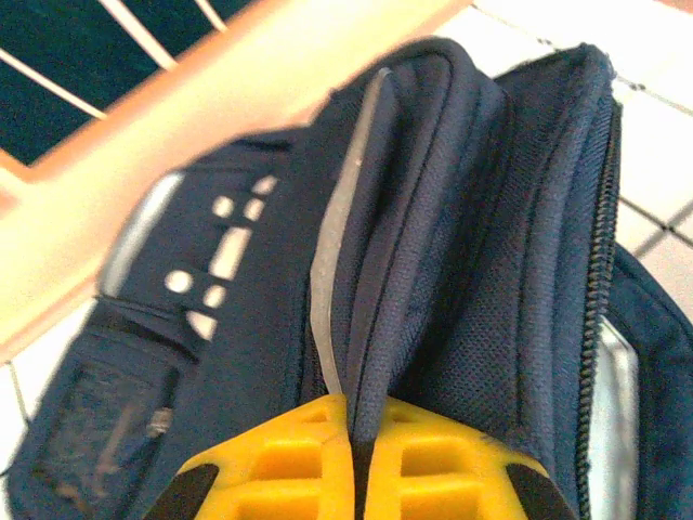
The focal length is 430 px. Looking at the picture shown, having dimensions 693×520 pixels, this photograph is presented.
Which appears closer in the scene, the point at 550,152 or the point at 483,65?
the point at 550,152

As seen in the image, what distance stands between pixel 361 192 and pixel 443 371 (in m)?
0.04

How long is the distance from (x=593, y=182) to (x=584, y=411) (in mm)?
44

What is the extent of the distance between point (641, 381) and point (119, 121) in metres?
0.43

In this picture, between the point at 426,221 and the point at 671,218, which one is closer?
the point at 426,221

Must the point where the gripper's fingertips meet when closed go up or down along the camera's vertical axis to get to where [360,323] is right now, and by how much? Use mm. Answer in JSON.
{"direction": "up", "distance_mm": 23}

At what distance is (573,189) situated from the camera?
82mm

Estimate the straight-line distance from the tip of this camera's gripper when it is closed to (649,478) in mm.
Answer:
235

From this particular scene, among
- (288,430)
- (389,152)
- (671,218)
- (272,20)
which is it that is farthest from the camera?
(272,20)

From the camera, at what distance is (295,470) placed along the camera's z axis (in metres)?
0.07

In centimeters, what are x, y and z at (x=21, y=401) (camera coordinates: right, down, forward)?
(-29.7, 12.7, 38.9)

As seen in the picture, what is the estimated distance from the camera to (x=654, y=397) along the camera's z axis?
0.25 metres

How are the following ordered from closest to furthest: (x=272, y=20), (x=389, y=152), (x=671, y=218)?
(x=389, y=152)
(x=671, y=218)
(x=272, y=20)

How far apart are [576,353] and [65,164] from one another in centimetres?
41.4

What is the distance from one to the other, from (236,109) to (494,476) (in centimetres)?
42.7

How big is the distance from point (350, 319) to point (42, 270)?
1.429ft

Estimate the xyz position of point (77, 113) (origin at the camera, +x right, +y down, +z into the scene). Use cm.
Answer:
(-21.7, -12.2, 34.5)

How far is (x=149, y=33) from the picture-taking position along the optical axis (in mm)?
339

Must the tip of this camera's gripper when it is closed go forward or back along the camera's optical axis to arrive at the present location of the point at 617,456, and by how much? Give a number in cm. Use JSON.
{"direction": "forward", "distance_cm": 15.0}

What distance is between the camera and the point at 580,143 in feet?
0.27

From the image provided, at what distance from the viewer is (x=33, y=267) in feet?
1.32

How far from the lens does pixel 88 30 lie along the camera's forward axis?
1.030 ft

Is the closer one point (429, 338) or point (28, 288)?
point (429, 338)

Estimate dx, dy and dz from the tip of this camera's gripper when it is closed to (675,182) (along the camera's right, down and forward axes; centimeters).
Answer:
(25.2, -9.5, 23.1)

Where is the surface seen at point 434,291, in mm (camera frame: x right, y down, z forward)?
(18, 6, 87)

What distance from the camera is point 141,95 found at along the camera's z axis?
1.199 feet

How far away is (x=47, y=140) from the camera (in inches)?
13.57
